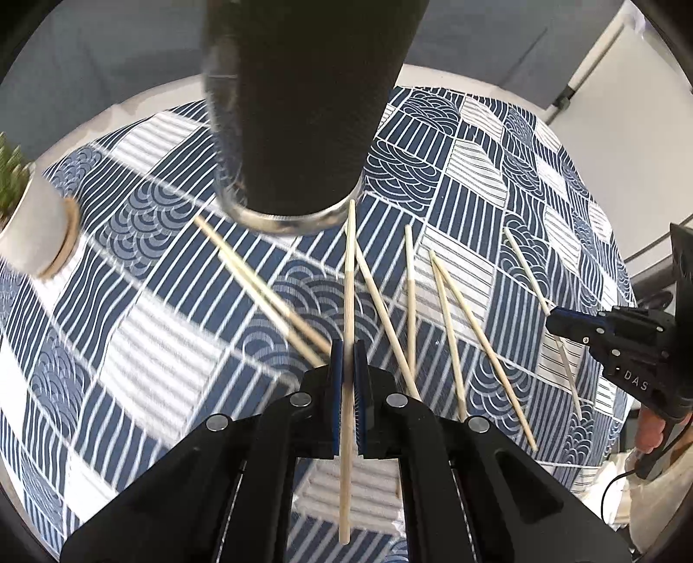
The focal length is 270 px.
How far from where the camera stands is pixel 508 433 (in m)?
0.16

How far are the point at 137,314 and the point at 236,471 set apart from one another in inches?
5.29

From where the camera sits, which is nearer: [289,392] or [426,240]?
[289,392]

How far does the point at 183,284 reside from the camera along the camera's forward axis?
5.84 inches

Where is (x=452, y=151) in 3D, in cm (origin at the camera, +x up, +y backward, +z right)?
(14.4, -25.3, 11.9)

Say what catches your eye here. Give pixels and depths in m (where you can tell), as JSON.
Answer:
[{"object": "small white plant pot", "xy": [35, 225]}, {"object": "tall black cup", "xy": [299, 108], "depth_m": 0.091}]

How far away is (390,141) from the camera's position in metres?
0.23

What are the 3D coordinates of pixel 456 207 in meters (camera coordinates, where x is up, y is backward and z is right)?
(0.068, -0.220, 0.101)

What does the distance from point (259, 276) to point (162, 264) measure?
0.233ft

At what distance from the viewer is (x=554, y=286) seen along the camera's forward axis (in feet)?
0.72

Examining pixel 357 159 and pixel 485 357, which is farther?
pixel 485 357

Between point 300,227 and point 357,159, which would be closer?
point 357,159

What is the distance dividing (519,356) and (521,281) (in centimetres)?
7.1

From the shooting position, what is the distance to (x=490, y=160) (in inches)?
9.75

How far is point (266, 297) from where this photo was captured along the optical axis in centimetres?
15.7

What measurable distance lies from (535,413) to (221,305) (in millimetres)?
260

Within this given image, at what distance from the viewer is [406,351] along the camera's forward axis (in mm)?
164

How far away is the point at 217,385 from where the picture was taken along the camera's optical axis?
0.437 ft
